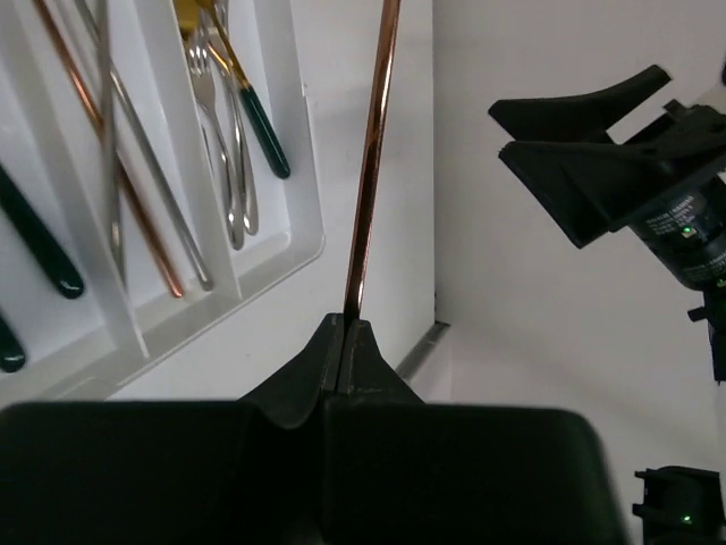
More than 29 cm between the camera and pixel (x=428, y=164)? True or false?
True
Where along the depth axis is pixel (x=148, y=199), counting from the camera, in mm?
283
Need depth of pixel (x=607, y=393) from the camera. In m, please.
0.758
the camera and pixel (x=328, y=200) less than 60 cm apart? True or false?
True
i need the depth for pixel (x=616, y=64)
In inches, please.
22.4
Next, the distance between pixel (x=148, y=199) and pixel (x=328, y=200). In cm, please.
20.9
